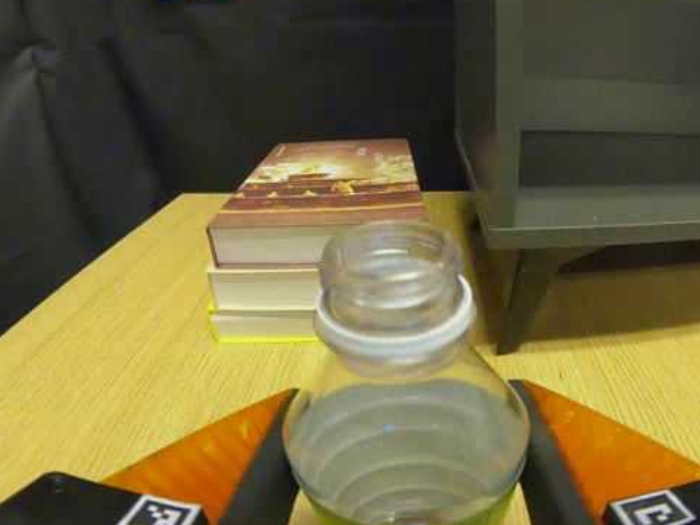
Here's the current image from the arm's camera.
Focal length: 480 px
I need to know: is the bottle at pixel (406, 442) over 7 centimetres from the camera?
Yes.
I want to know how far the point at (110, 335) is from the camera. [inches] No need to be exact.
Measured from the camera, the point at (110, 335) is 17 inches away.
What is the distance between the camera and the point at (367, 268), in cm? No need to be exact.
Along the camera's viewing axis, the point at (367, 268) is 10 centimetres out.
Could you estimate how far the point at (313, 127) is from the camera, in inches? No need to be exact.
The distance between the lens and the point at (313, 127) is 29 inches.
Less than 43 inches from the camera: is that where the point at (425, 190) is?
Yes.
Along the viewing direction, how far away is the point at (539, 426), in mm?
The distance from the camera to the point at (539, 426) is 116 millimetres.
